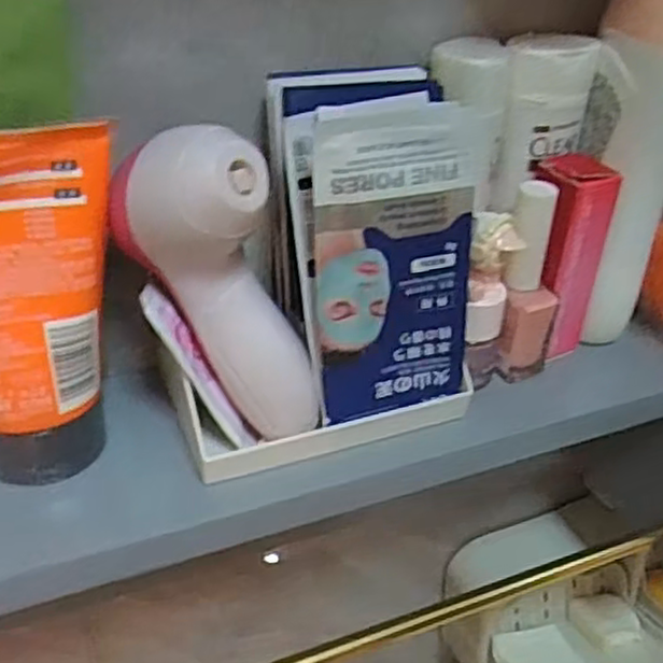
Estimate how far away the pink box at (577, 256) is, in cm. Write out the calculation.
Edges: (560, 154), (572, 351)
True span ≈ 9.0 cm
Span in pixels = √((572 - 560)² + (351 - 154)²) = 197 px
Focal length ≈ 790 px
Depth = focal length × true span / span in pixels = 790 × 9.0 / 197 = 36.1 cm
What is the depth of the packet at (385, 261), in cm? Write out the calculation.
Edges: (396, 103), (396, 408)
True span ≈ 11.7 cm
Span in pixels = 408 - 103 = 305 px
Depth = focal length × true span / span in pixels = 790 × 11.7 / 305 = 30.3 cm
